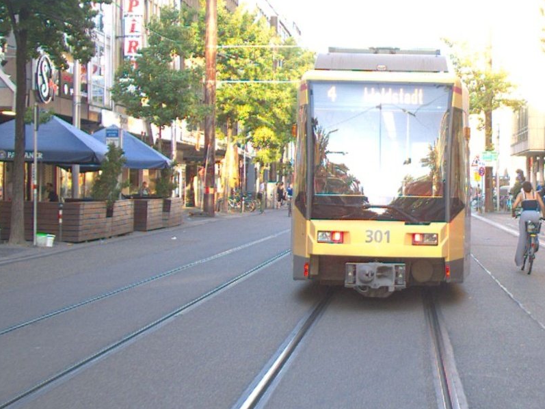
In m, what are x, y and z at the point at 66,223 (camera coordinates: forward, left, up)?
(29.20, 5.21, -0.47)

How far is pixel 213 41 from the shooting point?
2003 inches

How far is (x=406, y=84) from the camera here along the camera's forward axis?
14.3 meters

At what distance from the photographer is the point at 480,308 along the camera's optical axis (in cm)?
1405

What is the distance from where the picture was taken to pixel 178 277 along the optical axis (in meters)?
19.3

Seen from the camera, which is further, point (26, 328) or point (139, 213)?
point (139, 213)

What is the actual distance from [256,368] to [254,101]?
48.5 meters

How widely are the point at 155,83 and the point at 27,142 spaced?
1205 cm

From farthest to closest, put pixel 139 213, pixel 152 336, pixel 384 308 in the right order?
1. pixel 139 213
2. pixel 384 308
3. pixel 152 336

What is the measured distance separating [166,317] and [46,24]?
18118 millimetres

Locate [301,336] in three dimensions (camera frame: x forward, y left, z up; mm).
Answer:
(11618, -313, -1320)

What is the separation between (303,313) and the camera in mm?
13650

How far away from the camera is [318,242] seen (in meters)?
13.8

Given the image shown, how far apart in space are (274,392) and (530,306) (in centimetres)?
718

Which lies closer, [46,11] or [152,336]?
[152,336]

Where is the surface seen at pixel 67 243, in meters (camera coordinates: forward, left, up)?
(28.56, 5.09, -0.92)

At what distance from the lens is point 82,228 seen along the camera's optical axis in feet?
96.0

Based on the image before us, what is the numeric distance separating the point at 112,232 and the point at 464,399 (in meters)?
25.0

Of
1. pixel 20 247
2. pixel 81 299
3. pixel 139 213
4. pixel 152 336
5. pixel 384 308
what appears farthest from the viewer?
pixel 139 213

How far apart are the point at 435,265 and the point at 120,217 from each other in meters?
19.6

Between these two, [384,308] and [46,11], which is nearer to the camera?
[384,308]

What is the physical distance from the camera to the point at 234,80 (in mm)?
59780

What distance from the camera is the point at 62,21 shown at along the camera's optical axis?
28.6 metres
